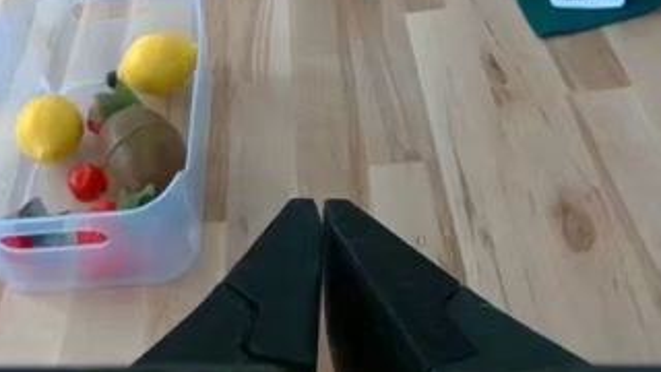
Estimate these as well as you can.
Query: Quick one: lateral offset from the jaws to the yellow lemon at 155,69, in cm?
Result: That's 8.7 centimeters left.
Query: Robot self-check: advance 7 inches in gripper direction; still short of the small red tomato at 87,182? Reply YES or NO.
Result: YES
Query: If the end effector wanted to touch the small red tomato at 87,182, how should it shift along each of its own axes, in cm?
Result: Move the gripper 12.1 centimeters left, 11.9 centimeters down and 26.9 centimeters forward.
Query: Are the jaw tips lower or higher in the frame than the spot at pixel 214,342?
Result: The jaw tips are higher in the frame.
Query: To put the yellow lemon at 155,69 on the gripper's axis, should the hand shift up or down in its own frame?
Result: In the gripper's own frame, pointing straight at the yellow lemon at 155,69 requires the gripper to move down.
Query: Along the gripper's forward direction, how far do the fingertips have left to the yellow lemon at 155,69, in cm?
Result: Roughly 33.1 centimeters.
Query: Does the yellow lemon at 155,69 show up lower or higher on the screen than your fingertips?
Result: The yellow lemon at 155,69 is higher in the frame.
